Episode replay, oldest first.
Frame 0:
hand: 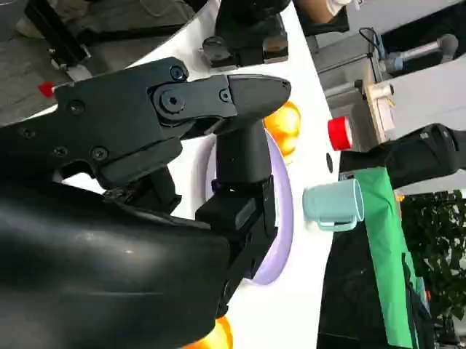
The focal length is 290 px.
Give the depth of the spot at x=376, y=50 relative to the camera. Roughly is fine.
Somewhere near 6 ft.
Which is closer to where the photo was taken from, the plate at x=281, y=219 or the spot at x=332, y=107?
The plate at x=281, y=219 is closest.
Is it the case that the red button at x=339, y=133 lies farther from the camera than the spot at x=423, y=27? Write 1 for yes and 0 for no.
0
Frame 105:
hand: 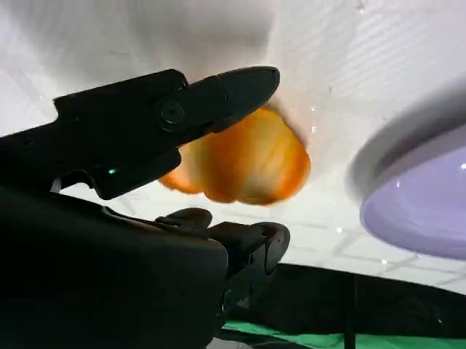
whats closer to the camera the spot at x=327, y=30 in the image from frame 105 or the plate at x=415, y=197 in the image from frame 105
It's the spot at x=327, y=30 in the image from frame 105.
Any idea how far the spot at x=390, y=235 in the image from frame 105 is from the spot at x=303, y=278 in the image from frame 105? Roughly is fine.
The distance is about 2 ft.
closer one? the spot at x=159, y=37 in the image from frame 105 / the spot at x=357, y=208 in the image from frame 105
The spot at x=159, y=37 in the image from frame 105, I think.
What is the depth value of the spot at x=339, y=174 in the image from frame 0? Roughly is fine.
It's 4 ft away.
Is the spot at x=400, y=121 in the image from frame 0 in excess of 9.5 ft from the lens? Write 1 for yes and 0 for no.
0
